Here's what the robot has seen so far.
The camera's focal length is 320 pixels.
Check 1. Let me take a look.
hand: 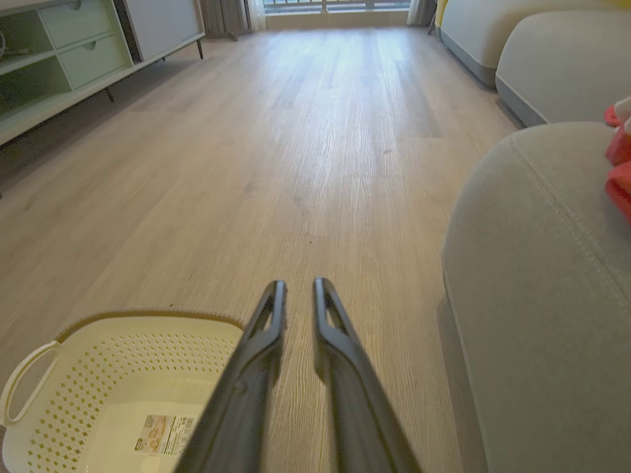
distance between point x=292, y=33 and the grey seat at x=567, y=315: 3.52 meters.
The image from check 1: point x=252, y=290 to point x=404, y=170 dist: 0.65 meters.
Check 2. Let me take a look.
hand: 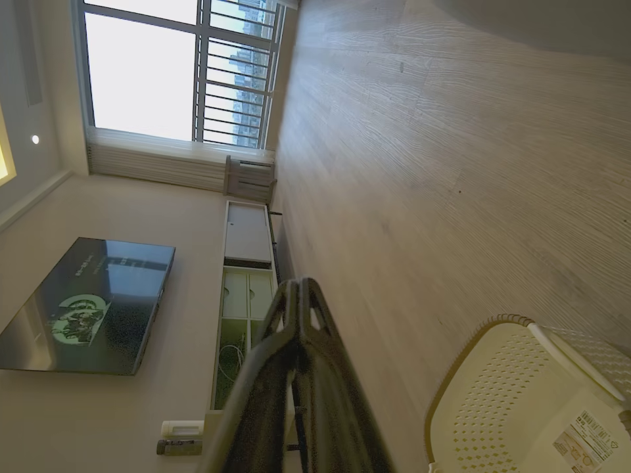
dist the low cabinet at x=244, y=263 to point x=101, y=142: 2.81 meters.
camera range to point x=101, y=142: 3.60 meters.
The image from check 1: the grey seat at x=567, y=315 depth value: 0.27 meters.
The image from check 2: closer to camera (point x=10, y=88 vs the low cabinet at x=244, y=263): The low cabinet at x=244, y=263.
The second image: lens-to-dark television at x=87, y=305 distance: 1.89 meters.
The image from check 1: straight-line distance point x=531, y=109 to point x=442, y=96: 0.52 meters.
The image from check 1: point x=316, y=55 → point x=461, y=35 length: 0.96 meters.
